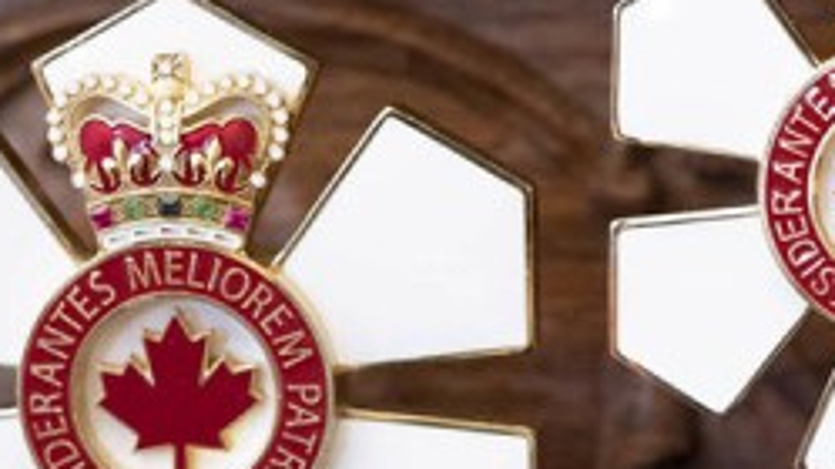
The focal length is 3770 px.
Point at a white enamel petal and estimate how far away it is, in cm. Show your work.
Pixel: (176, 35)
Edges: (35, 61), (310, 61)
Size in pixels = 310 - 35 = 275 px
Real size: about 2.2 cm
Distance = focal length * real size / size in pixels = 3770 * 2.2 / 275 = 30.2 cm
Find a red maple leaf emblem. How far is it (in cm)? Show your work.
Pixel: (179, 393)
Edges: (105, 390), (253, 400)
Size in pixels = sqrt((253 - 105)^2 + (400 - 390)^2) = 148 px
Real size: about 1.2 cm
Distance = focal length * real size / size in pixels = 3770 * 1.2 / 148 = 30.6 cm
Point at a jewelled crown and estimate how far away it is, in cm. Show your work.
Pixel: (169, 152)
Edges: (51, 149), (283, 152)
Size in pixels = sqrt((283 - 51)^2 + (152 - 149)^2) = 232 px
Real size: about 1.9 cm
Distance = focal length * real size / size in pixels = 3770 * 1.9 / 232 = 30.9 cm
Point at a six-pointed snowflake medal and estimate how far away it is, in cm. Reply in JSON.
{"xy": [179, 383], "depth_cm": 30.6}
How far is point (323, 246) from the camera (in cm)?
30.9
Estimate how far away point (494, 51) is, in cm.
33.9
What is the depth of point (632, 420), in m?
0.34
